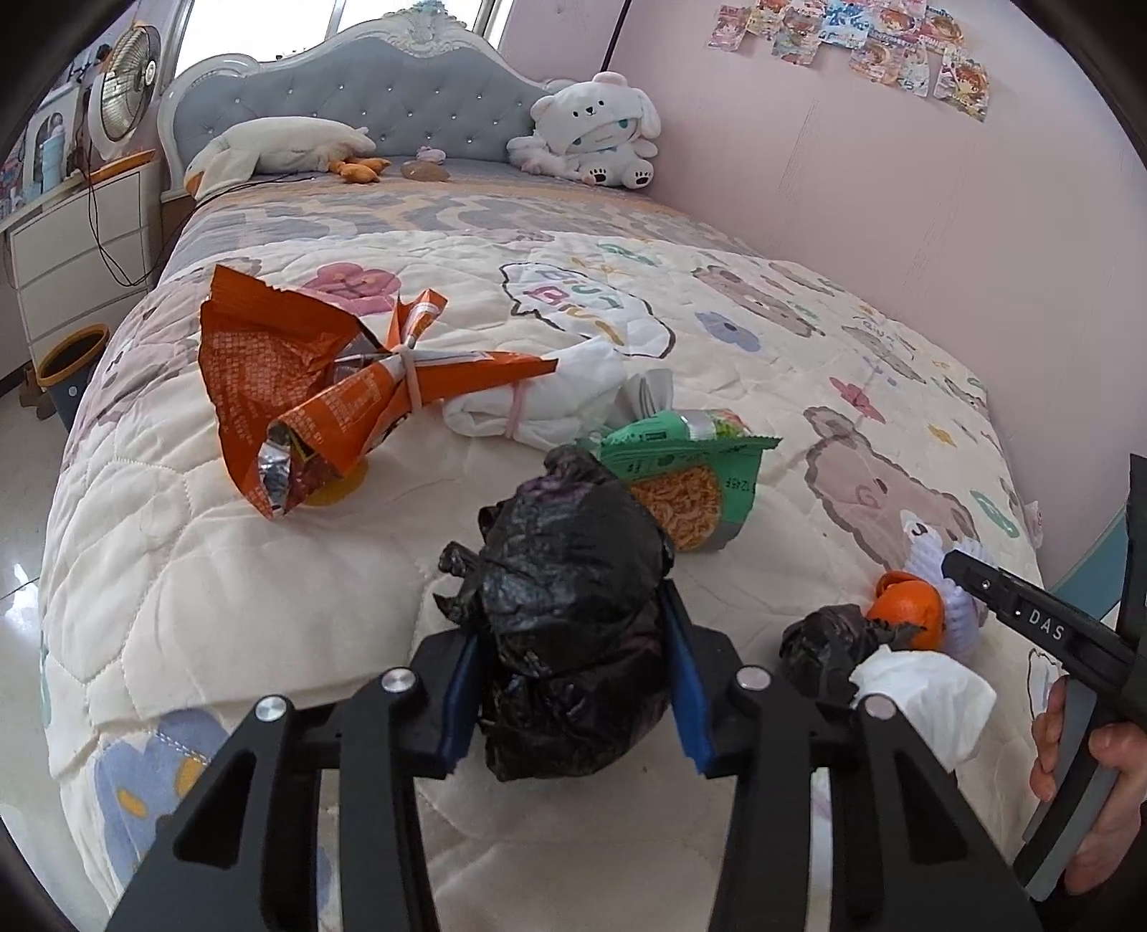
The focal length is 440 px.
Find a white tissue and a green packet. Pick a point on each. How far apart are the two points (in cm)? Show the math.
White tissue: at (567, 402), depth ~ 19.6 cm
Green packet: at (690, 467), depth ~ 17.0 cm
Gap across the image ~ 5.8 cm
Depth gap = 19.6 - 17.0 = 2.6 cm
Straight-line distance = sqrt(gap across the image**2 + depth gap**2) = sqrt(5.8**2 + 2.6**2) = 6.4 cm
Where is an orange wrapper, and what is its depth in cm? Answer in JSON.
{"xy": [260, 357], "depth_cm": 12.1}
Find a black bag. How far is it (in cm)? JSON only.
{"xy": [559, 587], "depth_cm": 8.9}
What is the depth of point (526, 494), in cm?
10.5
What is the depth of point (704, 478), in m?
0.17
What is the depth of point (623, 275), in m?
0.49
